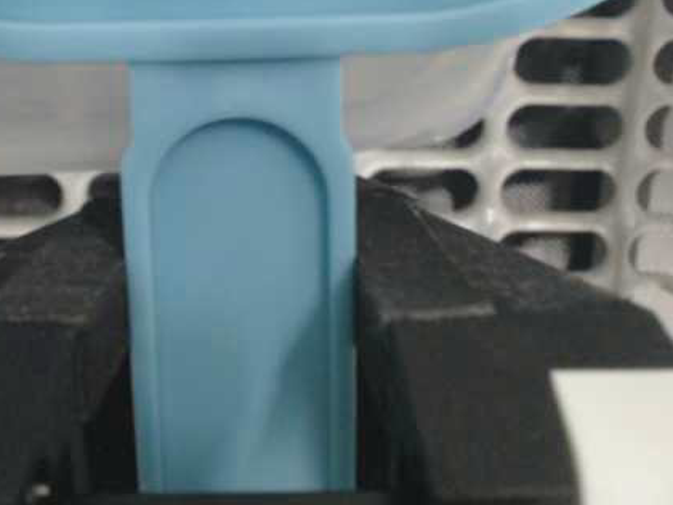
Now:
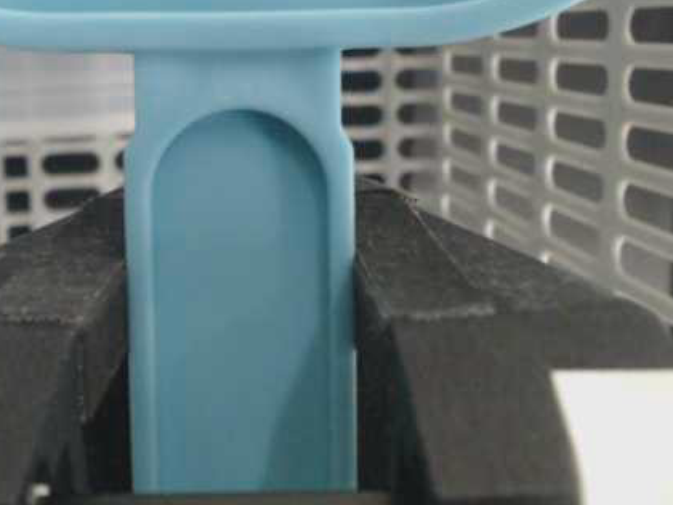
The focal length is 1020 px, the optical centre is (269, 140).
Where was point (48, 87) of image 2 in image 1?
out of view
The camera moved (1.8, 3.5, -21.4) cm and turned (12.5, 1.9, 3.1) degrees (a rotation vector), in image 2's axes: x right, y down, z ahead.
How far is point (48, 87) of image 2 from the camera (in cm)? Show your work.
In image 1: out of view, so can't triangulate
Depth by eye ≈ 33.1 cm
